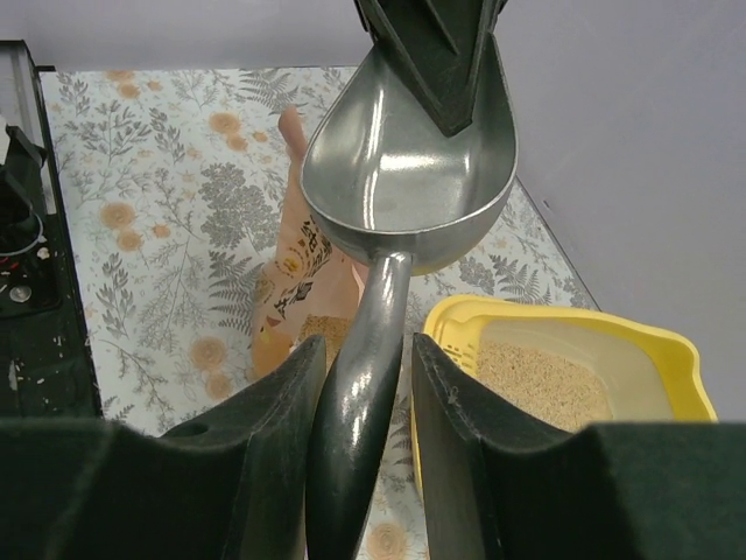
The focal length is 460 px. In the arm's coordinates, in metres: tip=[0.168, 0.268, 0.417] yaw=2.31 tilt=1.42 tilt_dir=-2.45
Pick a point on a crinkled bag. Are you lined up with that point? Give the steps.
Crinkled bag: pixel (297, 263)
Spot straight below the gripper: (369, 344)
Offset right in the image ≈ 0.001 m
Offset up in the image ≈ 0.202 m
Image right, in the arm's axes = (cos(yaw), sin(yaw)) = (cos(2.31), sin(2.31)) = (-0.674, 0.739)
Image up, in the arm's axes = (-sin(yaw), cos(yaw)) = (-0.739, -0.674)
Move = offset right * image right + offset up * image up = 0.001 * (-0.674, 0.739) + 0.202 * (-0.739, -0.674) = (-0.150, -0.135) m
New position = tip + move = (0.168, 0.268) + (-0.150, -0.135) = (0.018, 0.133) m
Length of the move = sqrt((-0.150)^2 + (-0.135)^2) = 0.202 m
Lined up (within 0.02 m)? 0.202 >= 0.02, so no
